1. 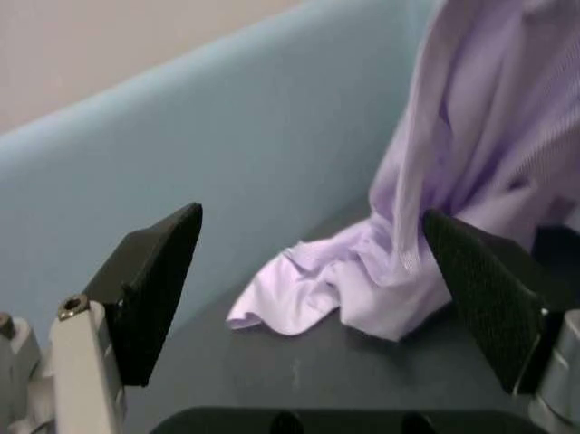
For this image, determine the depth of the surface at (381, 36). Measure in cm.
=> 72.0 centimeters
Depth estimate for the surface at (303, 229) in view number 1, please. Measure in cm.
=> 72.3 centimeters
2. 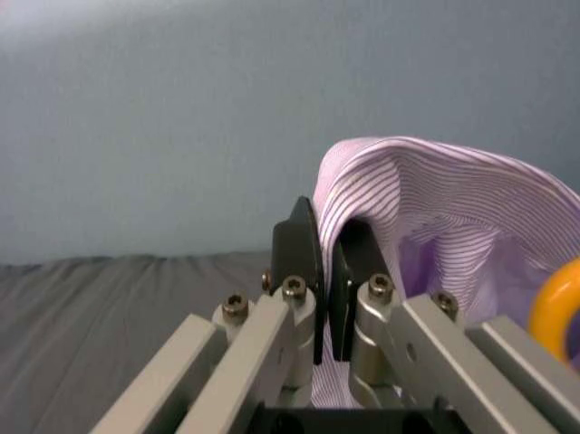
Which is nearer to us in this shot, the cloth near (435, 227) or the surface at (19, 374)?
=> the cloth near (435, 227)
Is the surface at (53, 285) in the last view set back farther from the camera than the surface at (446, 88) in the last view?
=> yes
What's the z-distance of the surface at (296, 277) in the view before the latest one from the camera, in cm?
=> 51.6 centimeters
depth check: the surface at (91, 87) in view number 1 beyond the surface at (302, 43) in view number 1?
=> no
